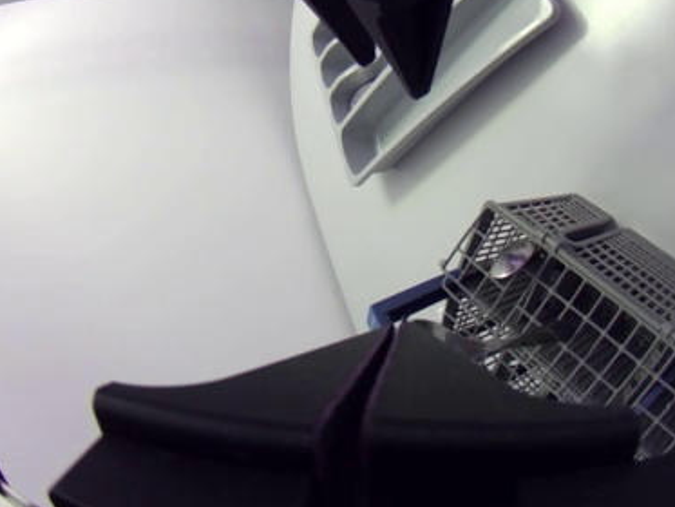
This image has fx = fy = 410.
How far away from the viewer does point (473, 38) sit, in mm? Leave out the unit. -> 385
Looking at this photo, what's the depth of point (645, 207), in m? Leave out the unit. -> 0.26
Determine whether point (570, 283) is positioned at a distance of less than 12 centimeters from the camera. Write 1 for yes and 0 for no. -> 0
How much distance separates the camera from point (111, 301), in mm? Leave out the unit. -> 643
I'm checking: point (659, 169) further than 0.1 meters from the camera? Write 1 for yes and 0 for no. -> 1
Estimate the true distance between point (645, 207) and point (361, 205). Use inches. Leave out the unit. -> 18
